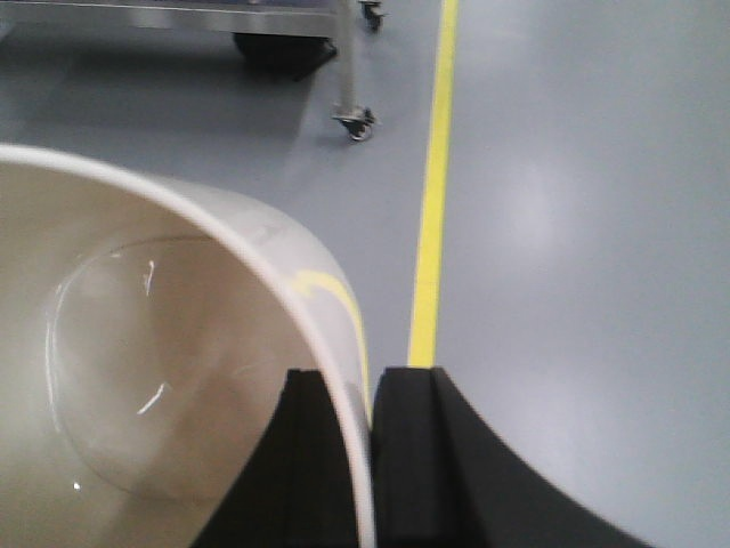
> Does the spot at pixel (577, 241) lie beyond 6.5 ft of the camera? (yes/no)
no
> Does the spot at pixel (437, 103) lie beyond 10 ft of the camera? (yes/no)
no
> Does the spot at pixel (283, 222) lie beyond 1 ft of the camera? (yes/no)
no
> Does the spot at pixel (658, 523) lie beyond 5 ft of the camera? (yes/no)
no
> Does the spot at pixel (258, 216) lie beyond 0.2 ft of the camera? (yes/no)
yes
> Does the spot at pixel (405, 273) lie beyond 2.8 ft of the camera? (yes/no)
yes
